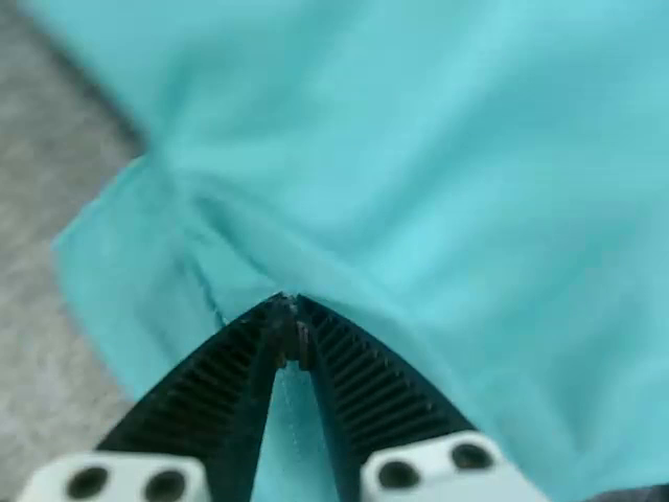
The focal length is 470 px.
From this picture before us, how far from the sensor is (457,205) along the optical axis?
11.1 cm

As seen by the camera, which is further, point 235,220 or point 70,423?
point 70,423

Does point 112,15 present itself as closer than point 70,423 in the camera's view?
Yes

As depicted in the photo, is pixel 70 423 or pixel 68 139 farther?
pixel 70 423

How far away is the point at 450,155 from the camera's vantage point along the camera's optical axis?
0.352 feet

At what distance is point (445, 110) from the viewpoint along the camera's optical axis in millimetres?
104

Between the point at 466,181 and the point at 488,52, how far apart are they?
0.090 feet

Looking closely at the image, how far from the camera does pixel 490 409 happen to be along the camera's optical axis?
0.129 metres

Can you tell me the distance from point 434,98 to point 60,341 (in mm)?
113

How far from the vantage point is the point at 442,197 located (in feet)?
0.362

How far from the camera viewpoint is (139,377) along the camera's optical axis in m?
0.124

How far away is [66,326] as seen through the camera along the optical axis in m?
0.125

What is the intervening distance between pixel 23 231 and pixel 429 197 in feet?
0.319

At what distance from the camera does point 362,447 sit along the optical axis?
0.085 m

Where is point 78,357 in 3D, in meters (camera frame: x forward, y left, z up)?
(0.129, 0.067, -0.030)

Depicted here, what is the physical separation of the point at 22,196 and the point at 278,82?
6.6 centimetres

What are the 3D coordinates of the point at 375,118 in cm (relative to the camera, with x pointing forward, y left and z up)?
(10.5, -1.1, 2.8)

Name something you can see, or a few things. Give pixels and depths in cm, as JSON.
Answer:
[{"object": "teal shirt", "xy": [439, 188], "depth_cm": 11.0}]
